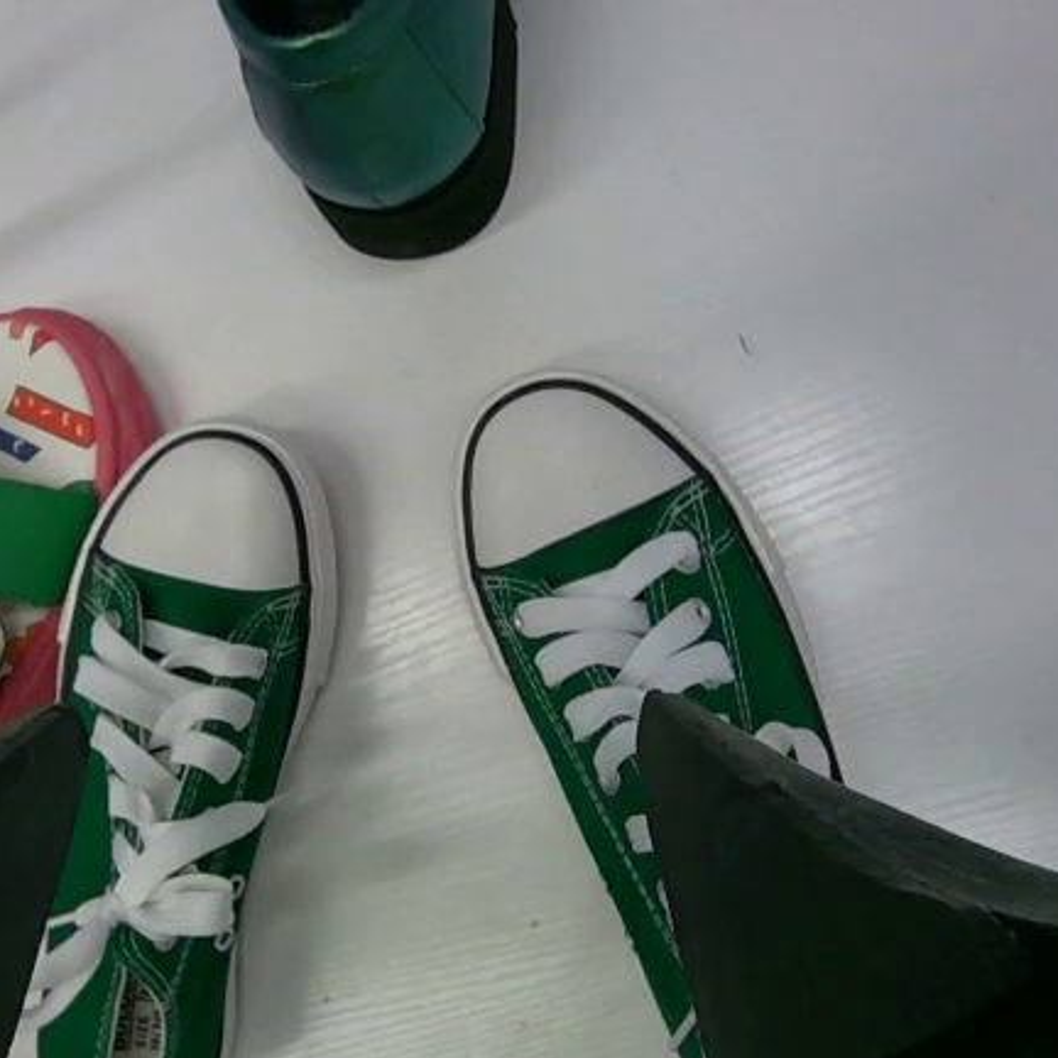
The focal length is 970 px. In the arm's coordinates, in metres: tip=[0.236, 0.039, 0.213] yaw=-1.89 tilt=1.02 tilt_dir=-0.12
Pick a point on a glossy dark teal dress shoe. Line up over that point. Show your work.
Glossy dark teal dress shoe: pixel (383, 99)
Spot straight below the gripper: (534, 713)
Gap right in the picture: about -0.030 m
Gap up in the picture: about 0.177 m
Picture right, in the arm's axes = (cos(yaw), sin(yaw)) = (cos(-1.89), sin(-1.89)) = (-0.314, -0.949)
Picture up, in the arm's axes = (-sin(yaw), cos(yaw)) = (0.949, -0.314)
Move = gap right * picture right + gap up * picture up = -0.030 * (-0.314, -0.949) + 0.177 * (0.949, -0.314) = (0.177, -0.027) m
Target = tip + move = (0.236, 0.039) + (0.177, -0.027) = (0.413, 0.012) m
Distance to move = sqrt(0.177^2 + (-0.027)^2) = 0.179 m
Lined up already (within 0.02 m)? 0.179 >= 0.02, so no
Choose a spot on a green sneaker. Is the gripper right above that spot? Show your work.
Green sneaker: pixel (199, 601)
Spot straight below the gripper: (534, 713)
Gap right in the picture: about -0.105 m
Gap up in the picture: about 0.037 m
Picture right, in the arm's axes = (cos(yaw), sin(yaw)) = (cos(-1.89), sin(-1.89)) = (-0.314, -0.949)
Picture up, in the arm's axes = (-sin(yaw), cos(yaw)) = (0.949, -0.314)
Move = gap right * picture right + gap up * picture up = -0.105 * (-0.314, -0.949) + 0.037 * (0.949, -0.314) = (0.068, 0.088) m
Target = tip + move = (0.236, 0.039) + (0.068, 0.088) = (0.304, 0.127) m
Distance to move = sqrt(0.068^2 + 0.088^2) = 0.111 m
Lined up (within 0.02 m)? 0.111 >= 0.02, so no
